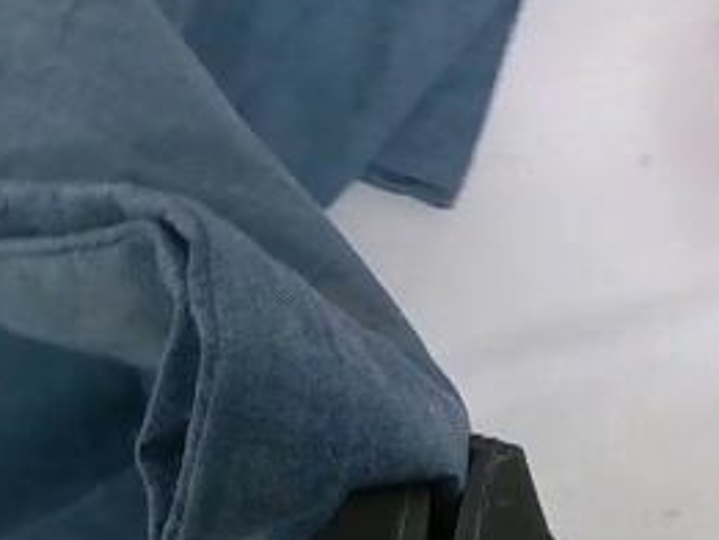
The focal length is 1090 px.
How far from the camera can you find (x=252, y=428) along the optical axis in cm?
14.2

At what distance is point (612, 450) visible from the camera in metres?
0.50

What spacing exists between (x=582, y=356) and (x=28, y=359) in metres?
0.24

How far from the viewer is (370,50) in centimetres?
42.8

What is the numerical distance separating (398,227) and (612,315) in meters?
0.12

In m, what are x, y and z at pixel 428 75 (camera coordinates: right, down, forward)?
(0.028, -0.076, 0.433)

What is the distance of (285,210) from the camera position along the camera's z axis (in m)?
0.21

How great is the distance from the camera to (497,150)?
0.47m

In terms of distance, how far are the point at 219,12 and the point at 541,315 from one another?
18.8cm

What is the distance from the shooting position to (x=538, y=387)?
482 mm

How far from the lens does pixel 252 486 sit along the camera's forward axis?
0.14 metres

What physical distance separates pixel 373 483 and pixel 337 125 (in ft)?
1.02

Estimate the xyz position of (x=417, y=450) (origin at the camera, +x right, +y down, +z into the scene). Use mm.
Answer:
(7, 23, 136)

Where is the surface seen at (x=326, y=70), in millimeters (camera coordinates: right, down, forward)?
(-11, -76, 423)

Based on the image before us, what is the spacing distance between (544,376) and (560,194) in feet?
0.27

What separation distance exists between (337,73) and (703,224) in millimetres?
202

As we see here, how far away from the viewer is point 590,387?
49.3 centimetres

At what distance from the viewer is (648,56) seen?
49.1 cm
